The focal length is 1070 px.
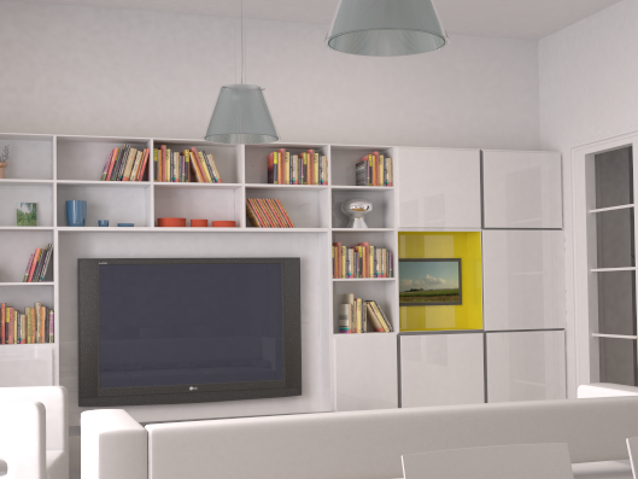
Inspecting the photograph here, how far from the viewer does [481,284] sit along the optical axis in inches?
337

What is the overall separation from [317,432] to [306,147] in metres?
4.48

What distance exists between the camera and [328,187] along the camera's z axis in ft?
27.1

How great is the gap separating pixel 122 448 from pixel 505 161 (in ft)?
17.7

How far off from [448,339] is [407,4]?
4996 mm

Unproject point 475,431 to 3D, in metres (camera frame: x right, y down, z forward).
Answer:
(0.64, 0.79, 4.35)

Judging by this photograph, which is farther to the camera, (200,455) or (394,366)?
(394,366)

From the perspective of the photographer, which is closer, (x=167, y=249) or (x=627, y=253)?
(x=167, y=249)

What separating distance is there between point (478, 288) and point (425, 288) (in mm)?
434

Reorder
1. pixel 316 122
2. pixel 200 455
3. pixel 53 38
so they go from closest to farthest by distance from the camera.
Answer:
pixel 200 455 < pixel 53 38 < pixel 316 122

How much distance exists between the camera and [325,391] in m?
8.31

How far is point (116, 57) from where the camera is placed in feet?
27.0

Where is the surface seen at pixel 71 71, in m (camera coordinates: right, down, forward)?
(-1.82, -1.24, 8.13)

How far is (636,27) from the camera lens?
775cm

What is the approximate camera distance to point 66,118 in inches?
319

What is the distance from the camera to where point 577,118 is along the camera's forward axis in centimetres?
858

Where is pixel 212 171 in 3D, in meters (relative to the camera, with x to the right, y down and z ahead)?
(-0.78, -0.50, 8.06)

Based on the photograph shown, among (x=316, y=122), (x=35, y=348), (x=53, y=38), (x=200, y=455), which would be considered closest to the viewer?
(x=200, y=455)

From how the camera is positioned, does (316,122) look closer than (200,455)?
No

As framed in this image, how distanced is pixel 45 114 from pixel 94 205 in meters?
0.76

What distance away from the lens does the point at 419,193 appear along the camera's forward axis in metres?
8.43

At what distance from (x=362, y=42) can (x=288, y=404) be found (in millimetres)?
4720

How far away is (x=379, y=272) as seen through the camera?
8358 millimetres
